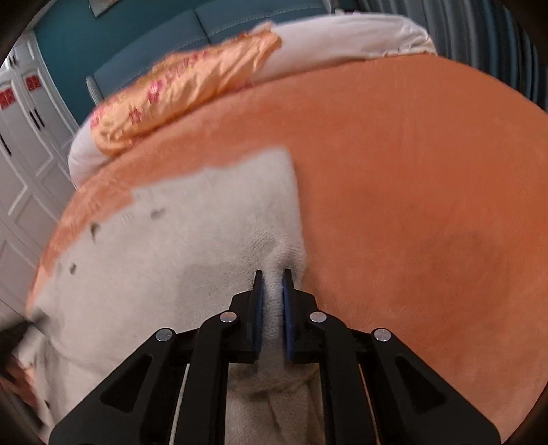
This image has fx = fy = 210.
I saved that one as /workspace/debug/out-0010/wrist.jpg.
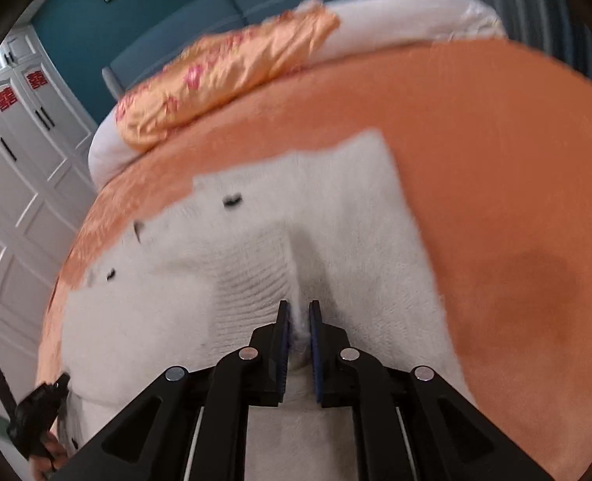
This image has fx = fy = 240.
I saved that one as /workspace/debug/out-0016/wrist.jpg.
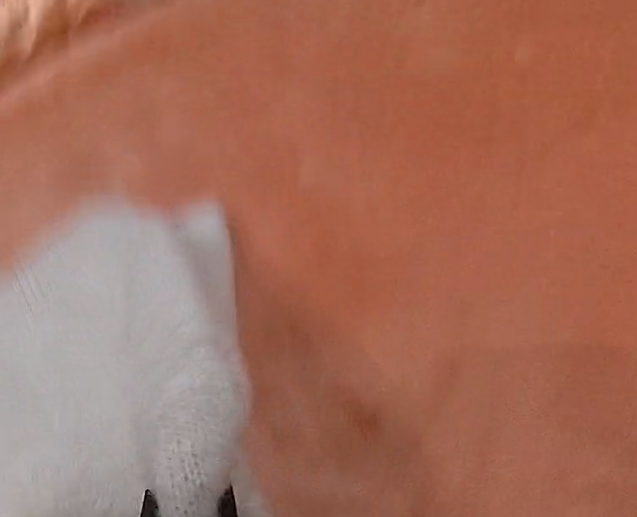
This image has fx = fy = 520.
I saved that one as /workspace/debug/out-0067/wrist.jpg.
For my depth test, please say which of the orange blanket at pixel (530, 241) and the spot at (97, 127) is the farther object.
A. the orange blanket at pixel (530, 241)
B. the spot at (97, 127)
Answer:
B.
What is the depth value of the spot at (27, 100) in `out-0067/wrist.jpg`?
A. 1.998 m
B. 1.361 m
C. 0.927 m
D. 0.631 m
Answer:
D.
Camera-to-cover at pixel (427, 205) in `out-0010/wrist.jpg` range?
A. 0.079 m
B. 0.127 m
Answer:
B.
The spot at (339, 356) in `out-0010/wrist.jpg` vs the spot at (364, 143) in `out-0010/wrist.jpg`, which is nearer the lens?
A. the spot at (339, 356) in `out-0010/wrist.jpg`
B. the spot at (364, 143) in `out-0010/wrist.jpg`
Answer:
A.
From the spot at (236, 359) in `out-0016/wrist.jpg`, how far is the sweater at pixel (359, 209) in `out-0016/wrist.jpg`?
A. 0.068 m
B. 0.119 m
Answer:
B.
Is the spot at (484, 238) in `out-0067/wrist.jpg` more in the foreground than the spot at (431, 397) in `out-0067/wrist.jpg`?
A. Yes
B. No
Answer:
B.
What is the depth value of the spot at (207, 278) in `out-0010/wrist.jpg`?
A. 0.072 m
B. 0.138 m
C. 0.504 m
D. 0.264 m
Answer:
B.
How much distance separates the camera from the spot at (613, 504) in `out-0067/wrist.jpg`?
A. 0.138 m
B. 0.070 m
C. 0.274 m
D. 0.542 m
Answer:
A.
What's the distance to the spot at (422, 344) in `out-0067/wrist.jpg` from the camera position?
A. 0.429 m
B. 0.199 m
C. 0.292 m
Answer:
B.
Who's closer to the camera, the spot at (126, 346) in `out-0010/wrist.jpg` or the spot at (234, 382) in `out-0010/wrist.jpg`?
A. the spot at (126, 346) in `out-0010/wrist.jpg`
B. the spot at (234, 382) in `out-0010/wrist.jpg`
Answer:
B.
